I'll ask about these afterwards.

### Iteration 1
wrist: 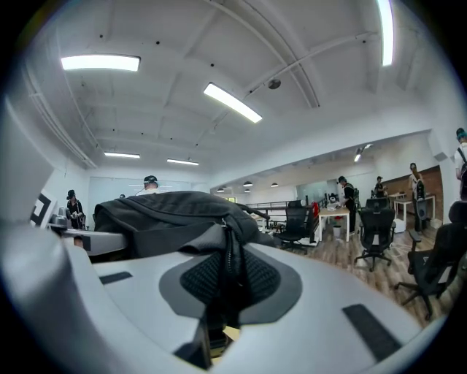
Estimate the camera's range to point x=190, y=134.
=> I'd estimate 3.65 m.
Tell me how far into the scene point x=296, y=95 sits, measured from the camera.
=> The camera is 1.99 m from point x=296, y=95.
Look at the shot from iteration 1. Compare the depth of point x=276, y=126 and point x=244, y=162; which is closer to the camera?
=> Point x=276, y=126 is the nearer one.

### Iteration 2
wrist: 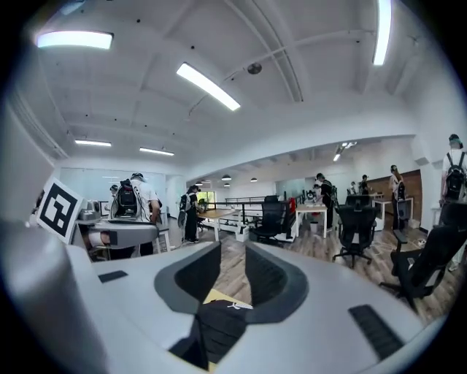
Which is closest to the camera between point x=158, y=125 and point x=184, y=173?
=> Point x=158, y=125, I think.
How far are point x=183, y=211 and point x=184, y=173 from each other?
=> Just about 2.98 m.
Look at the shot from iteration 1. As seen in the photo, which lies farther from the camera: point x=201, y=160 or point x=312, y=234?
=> The more distant is point x=201, y=160.
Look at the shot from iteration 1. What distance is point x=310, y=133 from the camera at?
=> About 2.28 m.
